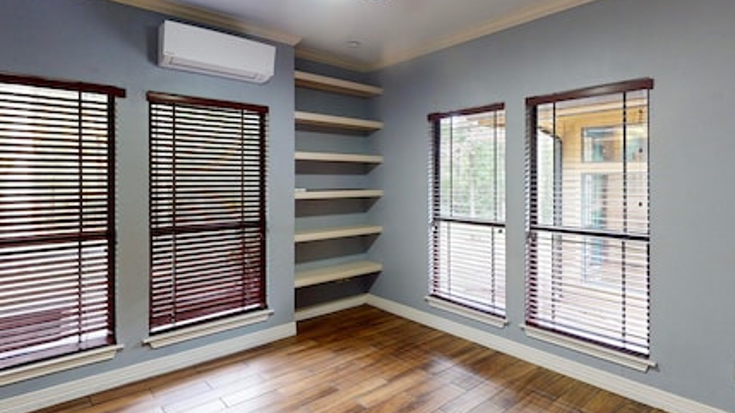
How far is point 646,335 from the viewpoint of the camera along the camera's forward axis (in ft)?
8.30

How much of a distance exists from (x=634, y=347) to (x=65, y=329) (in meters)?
3.53

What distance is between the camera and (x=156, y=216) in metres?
3.31

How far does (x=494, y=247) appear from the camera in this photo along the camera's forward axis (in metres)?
3.50

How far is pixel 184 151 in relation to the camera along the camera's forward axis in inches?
133

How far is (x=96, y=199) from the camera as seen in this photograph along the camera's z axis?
3.11 meters

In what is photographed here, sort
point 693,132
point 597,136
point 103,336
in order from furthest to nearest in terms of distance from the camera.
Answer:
point 103,336 > point 597,136 > point 693,132

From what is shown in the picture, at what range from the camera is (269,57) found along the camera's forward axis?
3.51 meters

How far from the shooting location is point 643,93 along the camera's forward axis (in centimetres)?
244

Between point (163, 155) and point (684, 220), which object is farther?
point (163, 155)

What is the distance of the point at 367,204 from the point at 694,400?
10.7ft

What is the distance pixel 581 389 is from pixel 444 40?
2.88 m

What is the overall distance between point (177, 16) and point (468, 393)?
330cm

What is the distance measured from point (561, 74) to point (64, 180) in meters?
3.28

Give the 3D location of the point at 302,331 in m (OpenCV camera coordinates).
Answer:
(-0.54, 1.09, 4.09)

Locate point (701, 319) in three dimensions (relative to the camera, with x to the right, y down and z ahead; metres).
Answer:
(1.86, 0.63, 2.27)

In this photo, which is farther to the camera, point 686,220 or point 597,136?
point 597,136

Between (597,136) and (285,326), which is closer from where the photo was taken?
(597,136)

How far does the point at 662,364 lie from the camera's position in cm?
245

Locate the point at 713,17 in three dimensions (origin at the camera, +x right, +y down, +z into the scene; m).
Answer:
(1.88, -1.02, 2.10)

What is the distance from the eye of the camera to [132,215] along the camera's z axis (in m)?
3.21

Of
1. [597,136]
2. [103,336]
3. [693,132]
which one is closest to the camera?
[693,132]

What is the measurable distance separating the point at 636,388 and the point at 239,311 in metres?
2.89
